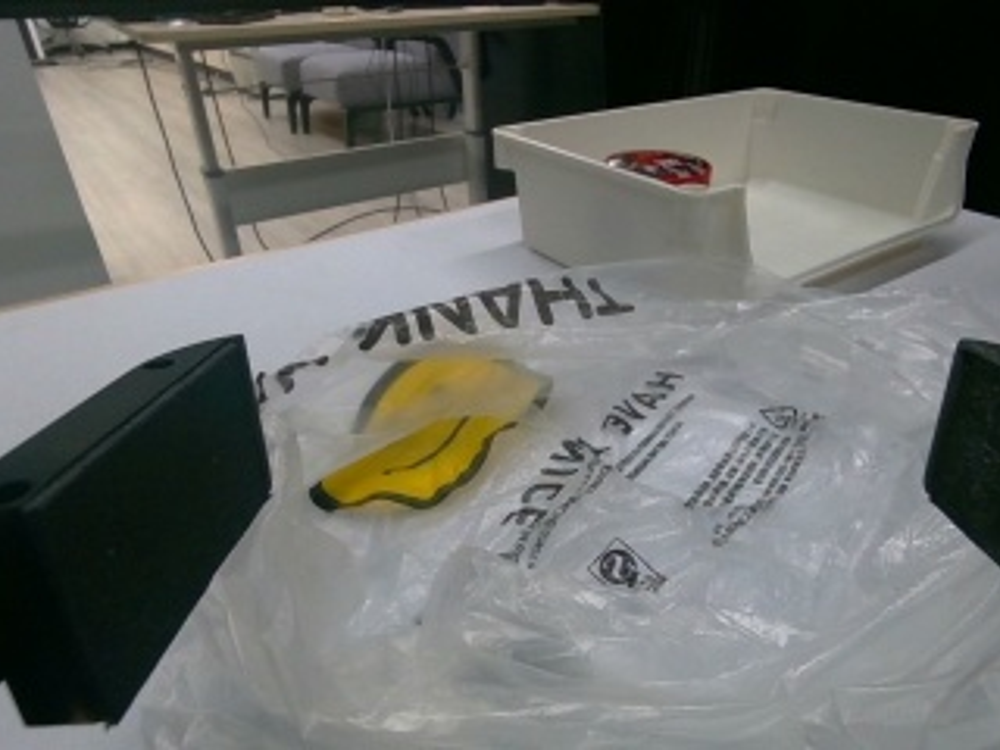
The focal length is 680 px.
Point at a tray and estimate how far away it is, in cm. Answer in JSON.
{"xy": [623, 204], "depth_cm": 38.2}
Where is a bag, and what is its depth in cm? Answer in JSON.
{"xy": [670, 517], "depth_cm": 23.7}
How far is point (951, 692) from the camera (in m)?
0.147
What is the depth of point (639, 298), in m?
0.317
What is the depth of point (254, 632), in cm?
19.4
